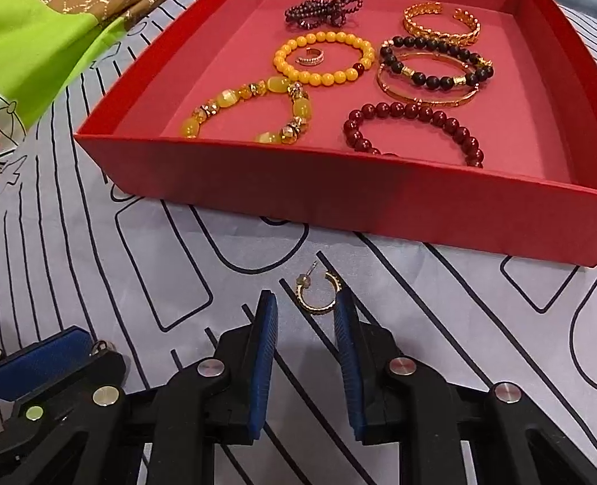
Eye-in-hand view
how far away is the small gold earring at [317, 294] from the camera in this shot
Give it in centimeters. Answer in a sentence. The distance between the lens and the small gold earring at [317, 294] is 13.3 centimeters.
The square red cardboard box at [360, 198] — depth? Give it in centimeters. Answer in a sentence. In this image, the depth of the square red cardboard box at [360, 198] is roughly 11.4 centimeters.
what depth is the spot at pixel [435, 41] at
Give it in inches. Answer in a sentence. In camera coordinates, the spot at pixel [435, 41] has a depth of 7.3 inches.
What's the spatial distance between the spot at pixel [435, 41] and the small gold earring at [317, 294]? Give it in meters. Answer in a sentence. The vector from the spot at pixel [435, 41] to the small gold earring at [317, 294] has a length of 0.178 meters.
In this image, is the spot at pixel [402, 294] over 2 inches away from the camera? yes
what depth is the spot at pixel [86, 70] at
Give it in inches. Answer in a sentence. From where the picture was taken, the spot at pixel [86, 70] is about 10.6 inches away.
